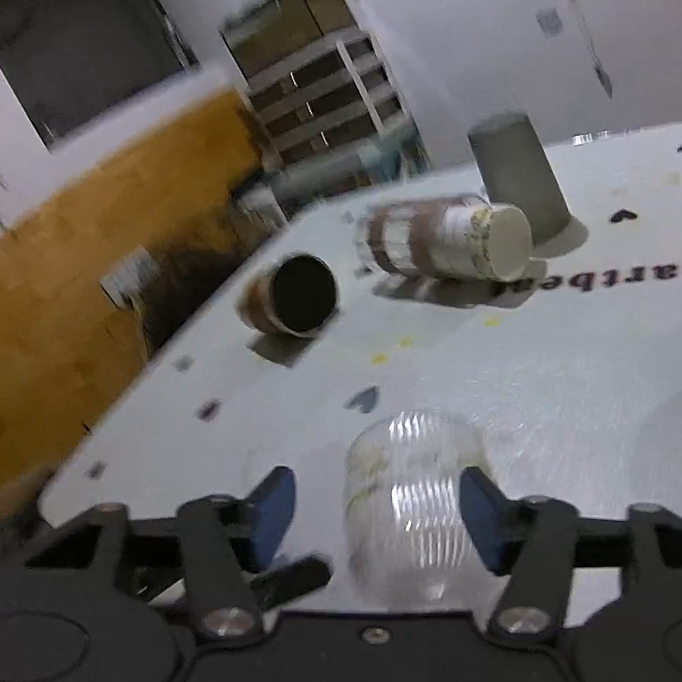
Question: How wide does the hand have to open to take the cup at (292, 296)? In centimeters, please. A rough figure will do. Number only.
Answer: 8

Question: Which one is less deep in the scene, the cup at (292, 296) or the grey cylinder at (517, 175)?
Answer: grey cylinder

